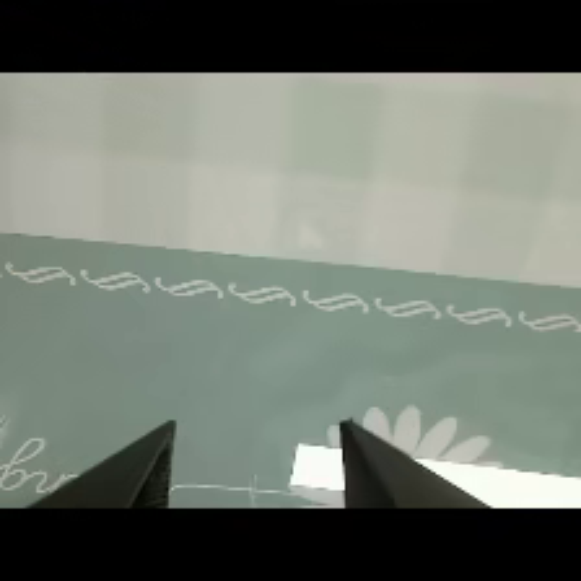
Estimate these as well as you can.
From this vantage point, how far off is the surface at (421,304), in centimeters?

30.2 centimeters

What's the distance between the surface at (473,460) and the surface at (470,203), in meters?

0.142 meters

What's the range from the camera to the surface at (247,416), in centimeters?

32.4 centimeters

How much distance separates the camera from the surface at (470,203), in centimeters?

28.4 centimeters

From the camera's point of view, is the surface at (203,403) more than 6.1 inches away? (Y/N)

Y

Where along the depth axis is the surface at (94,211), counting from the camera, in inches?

11.3 inches

